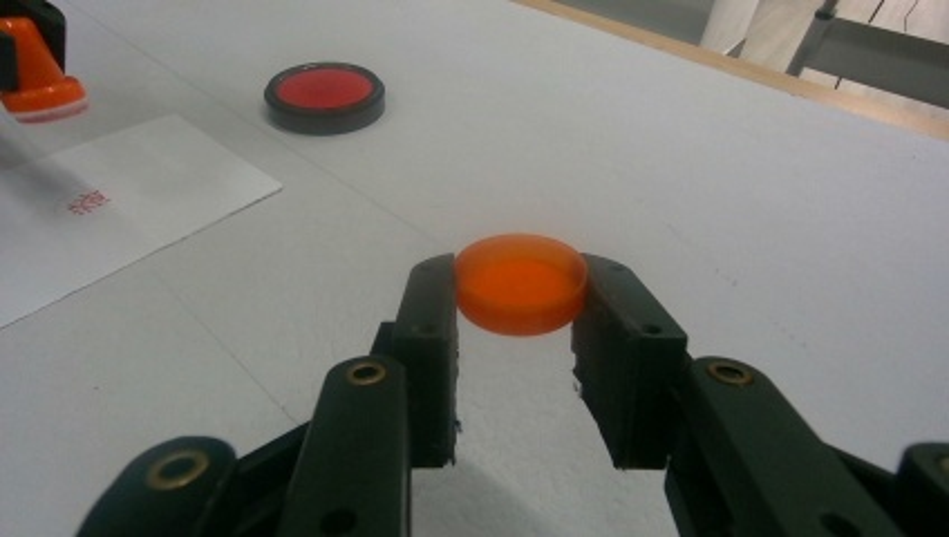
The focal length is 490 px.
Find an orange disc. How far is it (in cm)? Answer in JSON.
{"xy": [531, 307], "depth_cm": 7.7}
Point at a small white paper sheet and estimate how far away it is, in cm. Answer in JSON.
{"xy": [113, 198], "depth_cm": 22.2}
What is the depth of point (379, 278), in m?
0.197
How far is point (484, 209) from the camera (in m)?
0.233
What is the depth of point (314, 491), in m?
0.049
